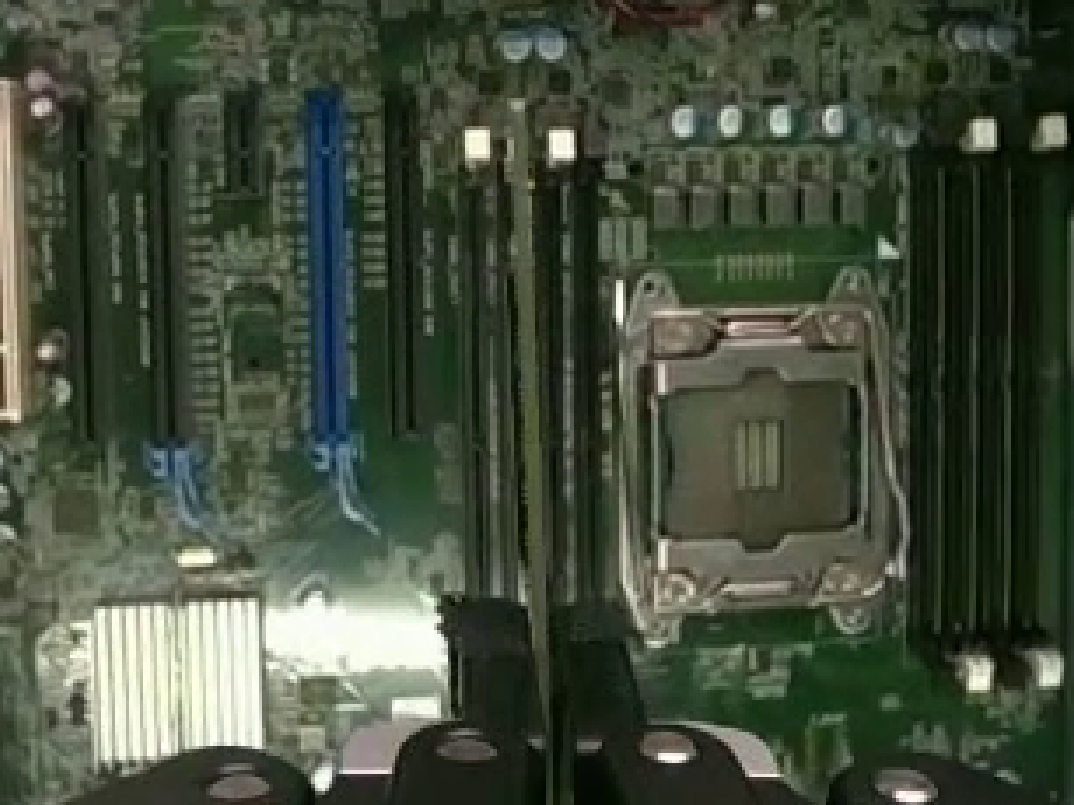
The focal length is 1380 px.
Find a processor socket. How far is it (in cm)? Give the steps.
Location: (757, 460)
Opposite edges: (755, 311), (760, 612)
Size in pixels = √((760 - 755)² + (612 - 311)²) = 301 px
Actual size ≈ 8.3 cm
Depth = focal length · actual size / size in pixels = 1380 · 8.3 / 301 = 38.1 cm
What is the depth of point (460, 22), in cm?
36.7
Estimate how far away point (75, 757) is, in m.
0.364
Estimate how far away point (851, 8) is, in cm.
37.8
